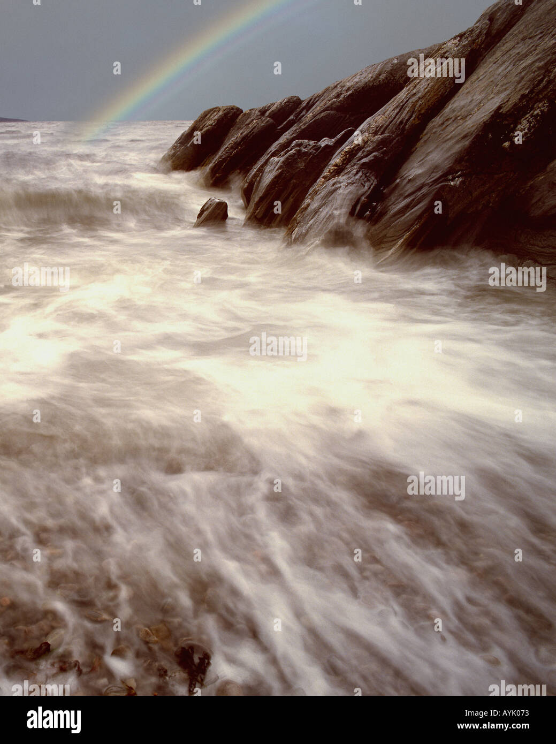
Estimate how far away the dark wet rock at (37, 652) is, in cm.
180.2
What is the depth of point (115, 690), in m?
1.716
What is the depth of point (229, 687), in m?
1.758
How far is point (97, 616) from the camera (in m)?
1.960
